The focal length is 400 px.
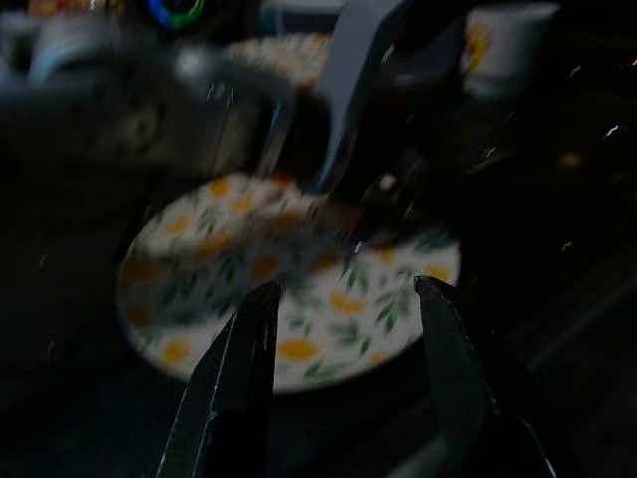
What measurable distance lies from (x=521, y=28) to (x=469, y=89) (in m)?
0.074

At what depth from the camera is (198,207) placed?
0.917ft

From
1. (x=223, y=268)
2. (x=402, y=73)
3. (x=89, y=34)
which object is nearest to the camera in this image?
(x=89, y=34)

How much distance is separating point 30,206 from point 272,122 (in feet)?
0.710

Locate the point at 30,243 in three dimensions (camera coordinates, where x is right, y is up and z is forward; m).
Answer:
(-0.190, -0.009, 0.263)

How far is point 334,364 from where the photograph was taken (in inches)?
6.77

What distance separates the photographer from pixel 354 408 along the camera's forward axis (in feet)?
0.544

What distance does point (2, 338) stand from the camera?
7.90 inches

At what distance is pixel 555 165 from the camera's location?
0.327m

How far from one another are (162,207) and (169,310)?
0.111 metres

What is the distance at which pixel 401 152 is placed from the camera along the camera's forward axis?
0.244 metres

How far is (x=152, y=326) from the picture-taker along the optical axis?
7.79 inches

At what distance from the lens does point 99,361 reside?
0.186 m

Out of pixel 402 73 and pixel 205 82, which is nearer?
pixel 205 82

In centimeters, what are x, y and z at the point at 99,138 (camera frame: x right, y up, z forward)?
(-9.7, 4.0, 17.7)

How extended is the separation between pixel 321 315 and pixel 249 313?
113 mm

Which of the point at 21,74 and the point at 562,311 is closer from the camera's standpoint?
the point at 21,74

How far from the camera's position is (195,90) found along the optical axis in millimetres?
183

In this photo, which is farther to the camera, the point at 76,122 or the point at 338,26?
the point at 338,26

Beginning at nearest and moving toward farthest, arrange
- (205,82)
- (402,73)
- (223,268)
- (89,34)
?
(89,34) < (205,82) < (223,268) < (402,73)

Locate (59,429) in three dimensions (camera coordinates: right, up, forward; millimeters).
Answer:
(-104, -80, 160)

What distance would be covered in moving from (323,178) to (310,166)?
0.034 feet

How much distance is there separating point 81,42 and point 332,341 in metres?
0.160
